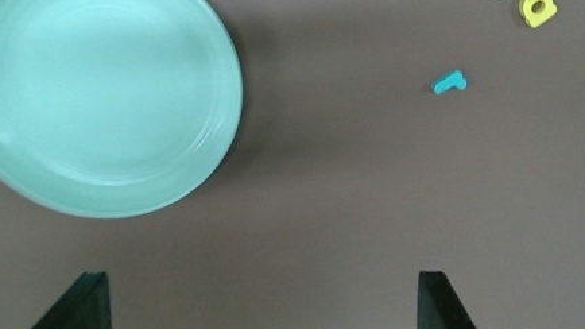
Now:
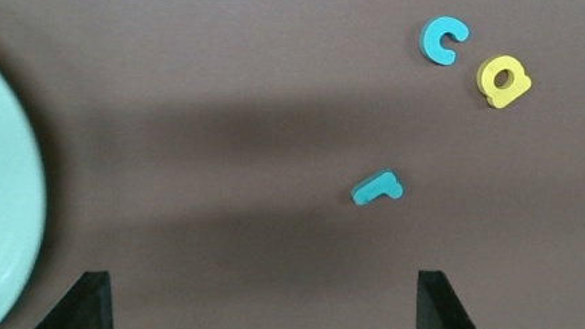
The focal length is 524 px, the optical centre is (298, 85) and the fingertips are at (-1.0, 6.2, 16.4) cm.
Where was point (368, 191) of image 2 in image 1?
[444, 84]
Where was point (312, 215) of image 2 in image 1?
[405, 100]
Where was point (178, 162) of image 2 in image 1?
[317, 60]
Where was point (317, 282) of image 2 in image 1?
[407, 146]
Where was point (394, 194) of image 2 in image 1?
[460, 87]
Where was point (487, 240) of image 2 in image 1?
[520, 119]
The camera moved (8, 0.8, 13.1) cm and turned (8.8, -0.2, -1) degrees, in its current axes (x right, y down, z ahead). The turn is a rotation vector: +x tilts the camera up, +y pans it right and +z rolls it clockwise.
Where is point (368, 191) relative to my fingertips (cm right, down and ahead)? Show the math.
Same point in image 1: (444, 84)
Lens distortion: small
With the camera's turn undone = (444, 84) rotated by (-8.8, 0.2, 1) degrees = (447, 168)
Shift in x = 447 - 368 = 79 px
Pixels from centre = 447 - 298 = 149 px
Depth = (focal length * move right - pixels from centre * move ahead) / shift = (524 * 8 - 149 * 13.1) / 79 = (4192 - 1951.9) / 79 = 2240.1 / 79 = 28.4 cm
Right of the camera = (x - centre x) * depth / focal length = (368 - 298) * 28.4 / 524 = 3.8 cm
Down from the camera = (y - centre y) * depth / focal length = (191 - 85) * 28.4 / 524 = 5.7 cm
From the fingertips = (right, down, depth) - fingertips = (3.8, 5.7, 28.4) - (-1.0, 6.2, 16.4) = (4.8, -0.5, 12.0) cm
Between the fingers? no
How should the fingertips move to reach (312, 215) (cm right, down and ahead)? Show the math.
Same point in image 1: (405, 100)
Lens distortion: small
With the camera's turn undone = (405, 100) rotated by (-8.8, 0.2, 1) degrees = (408, 184)
Shift in x = 408 - 312 = 96 px
Pixels from centre = 408 - 298 = 110 px
Depth = (focal length * move right - pixels from centre * move ahead) / shift = (524 * 8 - 110 * 13.1) / 96 = (4192 - 1441) / 96 = 2751 / 96 = 28.7 cm
Right of the camera = (x - centre x) * depth / focal length = (312 - 298) * 28.7 / 524 = 0.8 cm
Down from the camera = (y - centre y) * depth / focal length = (215 - 85) * 28.7 / 524 = 7.1 cm
From the fingertips = (right, down, depth) - fingertips = (0.8, 7.1, 28.7) - (-1.0, 6.2, 16.4) = (1.8, 0.9, 12.3) cm
Between the fingers? no
